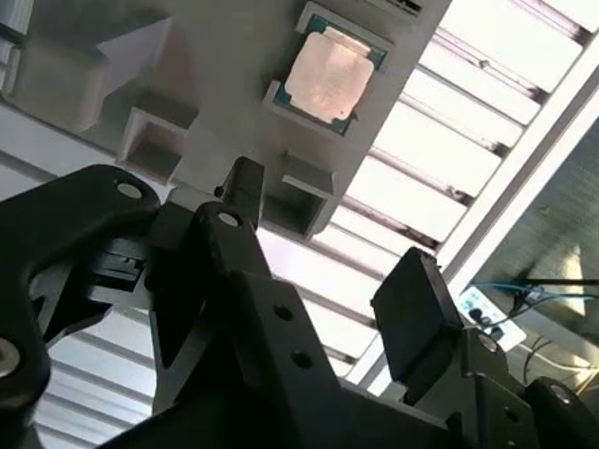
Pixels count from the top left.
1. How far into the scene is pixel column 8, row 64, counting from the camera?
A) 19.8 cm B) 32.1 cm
B
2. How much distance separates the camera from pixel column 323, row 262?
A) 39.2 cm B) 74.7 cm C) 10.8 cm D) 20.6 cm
A
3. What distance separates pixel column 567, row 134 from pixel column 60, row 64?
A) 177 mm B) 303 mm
B
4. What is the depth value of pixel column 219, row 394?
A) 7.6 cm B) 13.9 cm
A
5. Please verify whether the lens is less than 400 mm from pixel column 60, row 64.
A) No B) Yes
B
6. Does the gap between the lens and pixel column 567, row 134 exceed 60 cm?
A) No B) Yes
A
